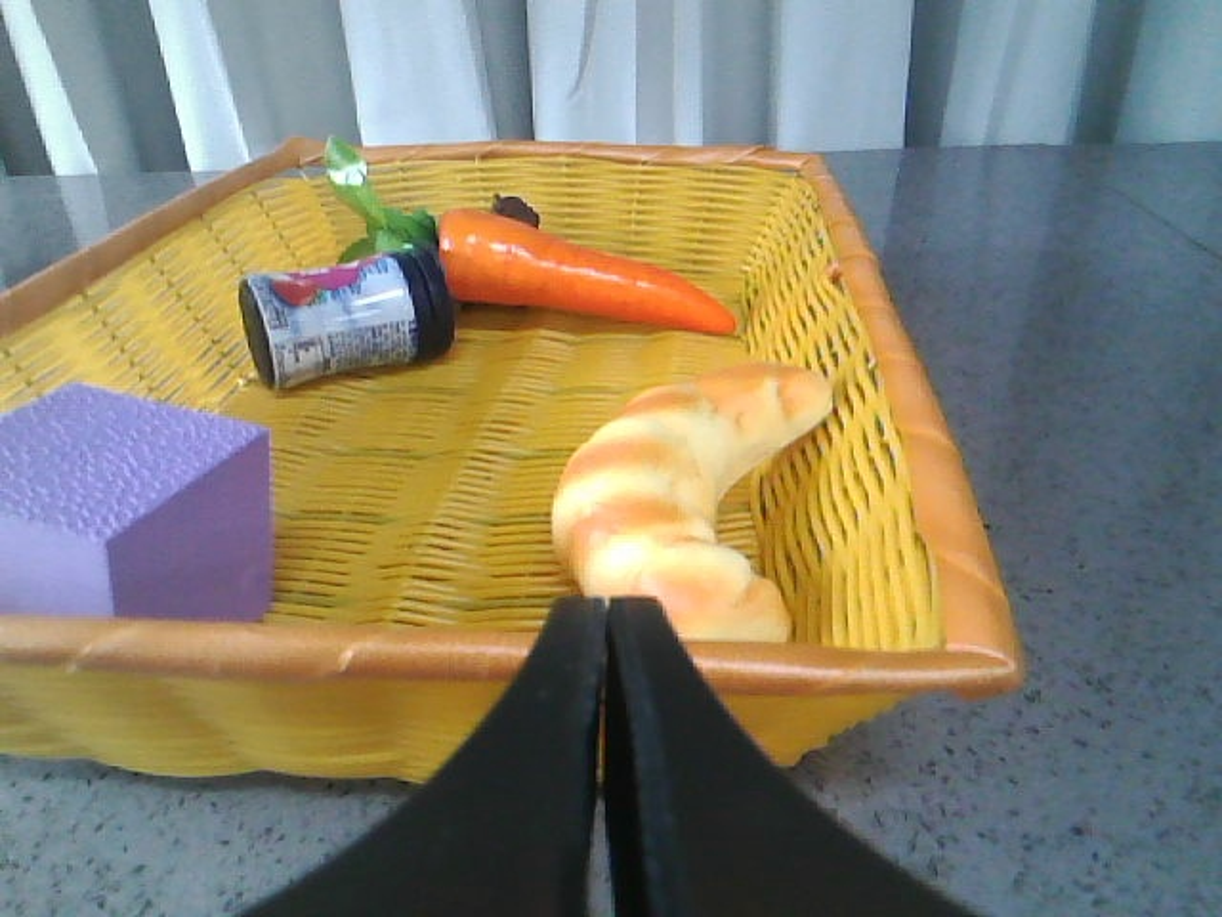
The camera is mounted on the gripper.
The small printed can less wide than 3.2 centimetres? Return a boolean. False
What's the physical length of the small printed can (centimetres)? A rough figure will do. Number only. 8
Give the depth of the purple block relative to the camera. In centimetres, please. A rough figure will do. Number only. 23
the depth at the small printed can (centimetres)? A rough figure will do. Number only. 38
